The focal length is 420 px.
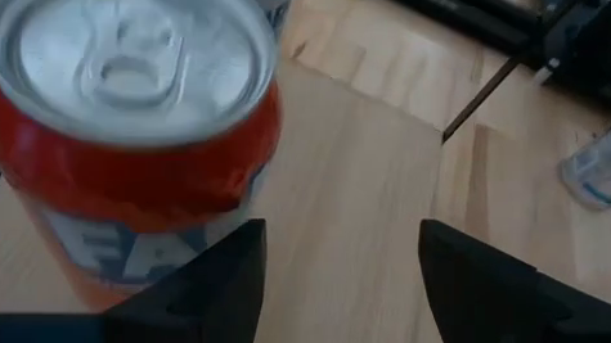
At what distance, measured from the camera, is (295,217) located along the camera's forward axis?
0.683 feet

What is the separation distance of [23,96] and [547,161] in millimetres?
386

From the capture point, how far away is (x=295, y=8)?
37.3cm

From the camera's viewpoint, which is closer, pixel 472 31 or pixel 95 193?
pixel 95 193

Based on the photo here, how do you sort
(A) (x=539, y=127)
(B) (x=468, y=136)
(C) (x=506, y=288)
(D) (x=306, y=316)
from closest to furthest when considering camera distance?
1. (C) (x=506, y=288)
2. (D) (x=306, y=316)
3. (B) (x=468, y=136)
4. (A) (x=539, y=127)

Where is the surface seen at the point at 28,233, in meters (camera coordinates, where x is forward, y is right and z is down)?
(0.172, -0.114, 0.025)

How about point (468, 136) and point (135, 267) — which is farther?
point (468, 136)

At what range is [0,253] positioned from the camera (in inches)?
6.50

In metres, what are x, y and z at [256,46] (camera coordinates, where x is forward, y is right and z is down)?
(0.091, -0.011, -0.027)

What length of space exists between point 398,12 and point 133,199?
39.7 cm

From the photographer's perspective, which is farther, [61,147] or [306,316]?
[306,316]

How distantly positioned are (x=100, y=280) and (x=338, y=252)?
12.1cm

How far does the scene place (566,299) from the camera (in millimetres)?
64

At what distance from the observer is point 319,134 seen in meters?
0.242

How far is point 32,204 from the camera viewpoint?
0.270 feet

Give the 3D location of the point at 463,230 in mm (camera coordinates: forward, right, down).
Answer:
(292, 112, 42)

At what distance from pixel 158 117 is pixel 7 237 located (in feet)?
0.455

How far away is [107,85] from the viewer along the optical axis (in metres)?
0.073

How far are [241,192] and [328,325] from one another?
117 mm

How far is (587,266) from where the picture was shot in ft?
1.004

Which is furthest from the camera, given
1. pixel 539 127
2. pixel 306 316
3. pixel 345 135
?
pixel 539 127

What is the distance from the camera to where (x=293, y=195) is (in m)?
0.215

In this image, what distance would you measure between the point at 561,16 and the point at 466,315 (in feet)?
1.599
